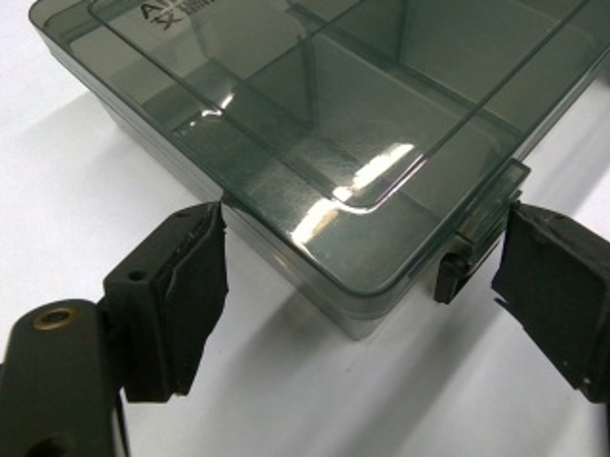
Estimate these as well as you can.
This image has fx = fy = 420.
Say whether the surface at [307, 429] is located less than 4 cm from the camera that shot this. No
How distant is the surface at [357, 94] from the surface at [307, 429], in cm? 8.7 cm
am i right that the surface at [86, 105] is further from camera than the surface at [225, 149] Yes
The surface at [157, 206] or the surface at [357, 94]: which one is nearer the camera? The surface at [357, 94]
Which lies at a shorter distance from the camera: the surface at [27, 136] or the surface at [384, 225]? The surface at [384, 225]
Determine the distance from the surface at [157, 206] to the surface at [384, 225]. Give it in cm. 9.0 cm
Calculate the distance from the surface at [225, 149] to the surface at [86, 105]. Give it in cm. 11.1 cm
